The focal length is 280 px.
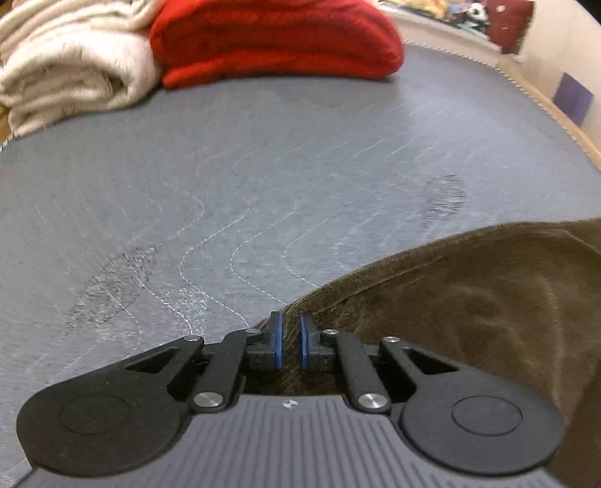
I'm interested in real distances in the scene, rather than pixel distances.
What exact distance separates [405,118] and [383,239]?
0.294 meters

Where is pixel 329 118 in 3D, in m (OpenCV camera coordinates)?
(0.056, -0.215, 0.428)

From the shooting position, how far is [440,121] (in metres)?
0.454

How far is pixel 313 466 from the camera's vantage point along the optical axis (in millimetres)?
40

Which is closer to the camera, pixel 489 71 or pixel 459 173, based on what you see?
pixel 459 173

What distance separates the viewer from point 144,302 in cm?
23.9

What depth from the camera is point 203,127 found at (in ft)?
1.335

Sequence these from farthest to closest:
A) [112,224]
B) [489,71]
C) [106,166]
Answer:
[489,71], [106,166], [112,224]

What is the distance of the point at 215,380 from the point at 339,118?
0.452 meters

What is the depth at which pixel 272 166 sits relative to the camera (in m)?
0.354

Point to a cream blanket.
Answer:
(68, 68)

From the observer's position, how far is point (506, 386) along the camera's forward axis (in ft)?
0.171

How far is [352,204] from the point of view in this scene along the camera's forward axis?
0.322 meters

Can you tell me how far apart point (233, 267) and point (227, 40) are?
47.0 cm

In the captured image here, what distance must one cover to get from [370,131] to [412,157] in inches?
3.27

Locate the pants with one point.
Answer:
[470, 300]

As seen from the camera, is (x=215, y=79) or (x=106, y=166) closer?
(x=106, y=166)

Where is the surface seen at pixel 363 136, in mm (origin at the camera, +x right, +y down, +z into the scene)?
(107, -172, 403)

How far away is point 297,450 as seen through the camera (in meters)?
0.044
